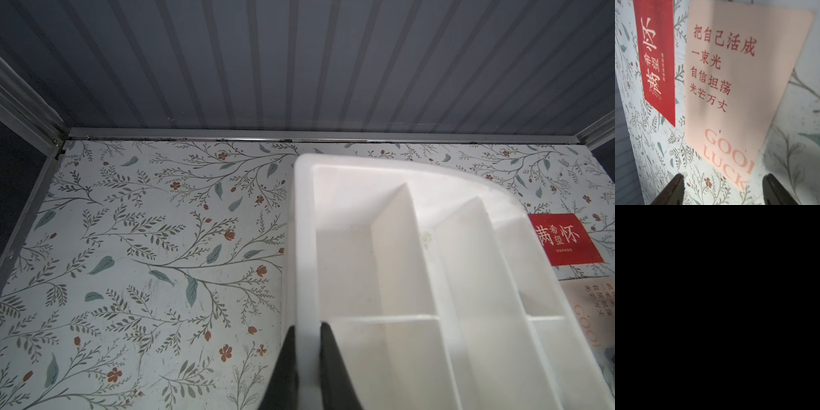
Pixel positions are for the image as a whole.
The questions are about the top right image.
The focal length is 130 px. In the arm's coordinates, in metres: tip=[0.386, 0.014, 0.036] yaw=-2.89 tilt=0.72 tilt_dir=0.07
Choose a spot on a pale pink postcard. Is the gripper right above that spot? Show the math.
Pale pink postcard: pixel (738, 82)
Where the gripper would land: (746, 161)
Gap right in the picture ≈ -0.009 m
Gap up in the picture ≈ 0.062 m
Picture right, in the arm's axes = (cos(yaw), sin(yaw)) = (cos(-2.89), sin(-2.89)) = (-0.969, -0.249)
Picture up, in the arm's axes = (-sin(yaw), cos(yaw)) = (0.249, -0.969)
Move = gap right · picture right + gap up · picture up = -0.009 · (-0.969, -0.249) + 0.062 · (0.249, -0.969) = (0.024, -0.058) m
New position = tip + move = (0.386, 0.014) + (0.024, -0.058) = (0.410, -0.044) m
Length of the move = √(0.024² + (-0.058)²) = 0.063 m
Lined up (within 0.02 m)? 0.063 ≥ 0.02, so no
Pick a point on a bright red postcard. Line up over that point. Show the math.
Bright red postcard: pixel (656, 58)
Where the gripper would land: (746, 161)
Gap right in the picture ≈ -0.135 m
Gap up in the picture ≈ 0.077 m
Picture right, in the arm's axes = (cos(yaw), sin(yaw)) = (cos(-2.89), sin(-2.89)) = (-0.969, -0.249)
Picture up, in the arm's axes = (-sin(yaw), cos(yaw)) = (0.249, -0.969)
Move = gap right · picture right + gap up · picture up = -0.135 · (-0.969, -0.249) + 0.077 · (0.249, -0.969) = (0.150, -0.041) m
New position = tip + move = (0.386, 0.014) + (0.150, -0.041) = (0.536, -0.027) m
Length of the move = √(0.150² + (-0.041)²) = 0.156 m
Lined up to begin with (within 0.02 m)? 0.156 ≥ 0.02, so no
